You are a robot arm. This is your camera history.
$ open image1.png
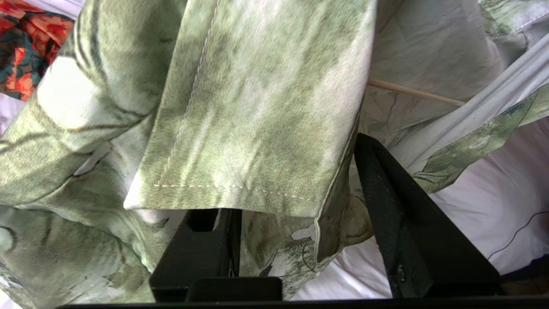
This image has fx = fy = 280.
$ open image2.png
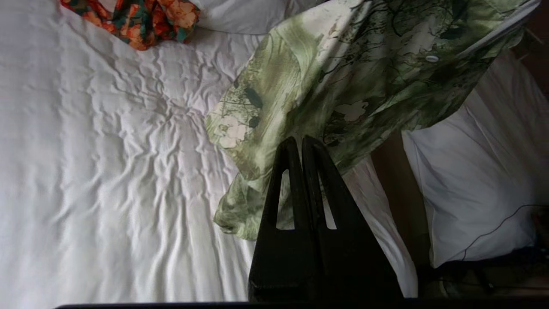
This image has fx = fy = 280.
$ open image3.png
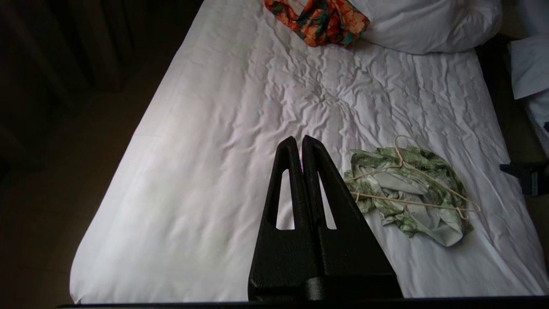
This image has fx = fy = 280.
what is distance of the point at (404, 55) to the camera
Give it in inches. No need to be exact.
43 inches
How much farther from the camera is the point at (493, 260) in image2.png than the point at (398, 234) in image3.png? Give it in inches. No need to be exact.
22 inches
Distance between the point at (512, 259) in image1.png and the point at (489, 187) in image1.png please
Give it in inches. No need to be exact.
11 inches
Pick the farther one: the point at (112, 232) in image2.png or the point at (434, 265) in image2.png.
The point at (434, 265) in image2.png
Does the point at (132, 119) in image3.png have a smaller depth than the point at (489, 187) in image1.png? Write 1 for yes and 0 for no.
0
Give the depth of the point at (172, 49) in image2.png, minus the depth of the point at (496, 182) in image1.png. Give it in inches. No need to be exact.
-6 inches
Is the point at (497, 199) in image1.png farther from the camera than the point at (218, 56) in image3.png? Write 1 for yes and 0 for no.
1
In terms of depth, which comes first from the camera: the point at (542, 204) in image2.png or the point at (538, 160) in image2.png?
The point at (542, 204) in image2.png
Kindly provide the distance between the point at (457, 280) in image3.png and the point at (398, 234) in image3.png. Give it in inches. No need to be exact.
7 inches
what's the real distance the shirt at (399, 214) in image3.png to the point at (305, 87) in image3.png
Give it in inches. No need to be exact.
19 inches
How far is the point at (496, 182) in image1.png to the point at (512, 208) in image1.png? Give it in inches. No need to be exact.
4 inches
